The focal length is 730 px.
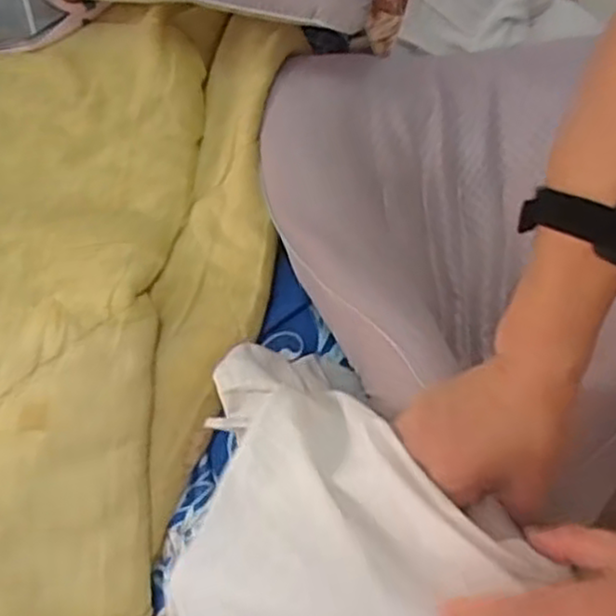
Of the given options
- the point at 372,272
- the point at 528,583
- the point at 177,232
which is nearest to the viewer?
the point at 528,583

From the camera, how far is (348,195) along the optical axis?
68.1 centimetres

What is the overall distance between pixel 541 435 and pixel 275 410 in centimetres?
18.9

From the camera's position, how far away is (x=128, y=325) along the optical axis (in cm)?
63.7

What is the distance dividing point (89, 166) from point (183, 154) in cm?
9.5

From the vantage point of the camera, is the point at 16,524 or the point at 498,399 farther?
the point at 16,524

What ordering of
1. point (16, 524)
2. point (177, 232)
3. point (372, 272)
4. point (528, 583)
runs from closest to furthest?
point (528, 583)
point (16, 524)
point (372, 272)
point (177, 232)

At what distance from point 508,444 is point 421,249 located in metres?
0.27

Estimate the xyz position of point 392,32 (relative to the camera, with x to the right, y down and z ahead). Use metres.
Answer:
(0.094, -0.306, 0.781)

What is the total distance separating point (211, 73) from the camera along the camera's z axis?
0.75m

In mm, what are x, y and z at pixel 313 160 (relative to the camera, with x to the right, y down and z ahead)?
(5, -141, 683)

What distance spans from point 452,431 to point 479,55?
1.542ft

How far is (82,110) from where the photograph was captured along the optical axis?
0.71m

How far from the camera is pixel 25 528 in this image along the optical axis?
1.924 ft

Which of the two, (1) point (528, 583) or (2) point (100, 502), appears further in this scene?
(2) point (100, 502)

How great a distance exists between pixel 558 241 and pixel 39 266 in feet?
1.53

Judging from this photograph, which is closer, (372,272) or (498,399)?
(498,399)

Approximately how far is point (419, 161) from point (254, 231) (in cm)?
17.1

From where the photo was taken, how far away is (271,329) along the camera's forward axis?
0.71 metres

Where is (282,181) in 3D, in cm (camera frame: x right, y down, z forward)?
(-2.4, -11.9, 67.3)

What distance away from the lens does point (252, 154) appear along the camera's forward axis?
71.0cm

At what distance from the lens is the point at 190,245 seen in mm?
700

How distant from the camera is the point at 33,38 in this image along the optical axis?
720 millimetres
